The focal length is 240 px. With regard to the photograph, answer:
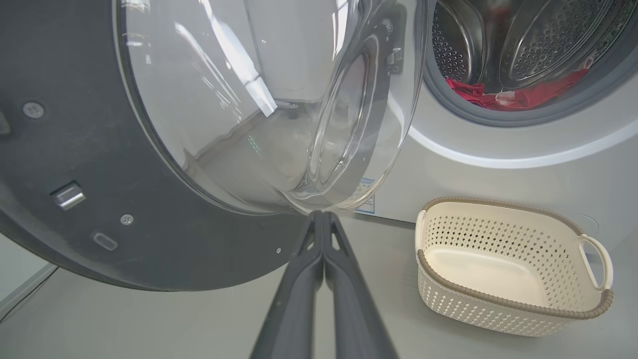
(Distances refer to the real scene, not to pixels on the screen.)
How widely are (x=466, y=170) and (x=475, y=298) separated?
0.238 m

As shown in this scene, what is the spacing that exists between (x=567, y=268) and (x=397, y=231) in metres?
0.325

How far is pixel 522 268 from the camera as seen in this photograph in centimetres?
50.7

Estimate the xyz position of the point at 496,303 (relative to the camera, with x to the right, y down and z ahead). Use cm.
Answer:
(24.5, 16.0, 33.4)

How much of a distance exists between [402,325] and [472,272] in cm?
19.7

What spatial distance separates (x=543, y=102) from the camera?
382 millimetres

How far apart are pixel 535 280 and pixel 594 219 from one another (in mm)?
159

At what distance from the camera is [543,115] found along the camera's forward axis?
38.2 centimetres

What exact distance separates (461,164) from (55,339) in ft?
2.983

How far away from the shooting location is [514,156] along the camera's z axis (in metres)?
0.435

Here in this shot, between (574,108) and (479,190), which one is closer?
(574,108)

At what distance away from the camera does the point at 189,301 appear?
52.8cm

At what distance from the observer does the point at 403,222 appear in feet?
2.130

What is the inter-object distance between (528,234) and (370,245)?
0.323 m

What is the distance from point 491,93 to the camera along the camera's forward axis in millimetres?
417

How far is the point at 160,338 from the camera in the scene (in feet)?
1.547

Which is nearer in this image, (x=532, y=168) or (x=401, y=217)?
(x=532, y=168)

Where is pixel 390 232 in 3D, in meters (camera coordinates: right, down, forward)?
(0.179, 0.110, 0.629)

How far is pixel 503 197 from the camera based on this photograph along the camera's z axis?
1.563ft

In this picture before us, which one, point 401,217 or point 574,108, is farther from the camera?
point 401,217

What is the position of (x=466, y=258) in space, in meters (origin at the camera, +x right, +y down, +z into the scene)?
(0.327, 0.156, 0.542)
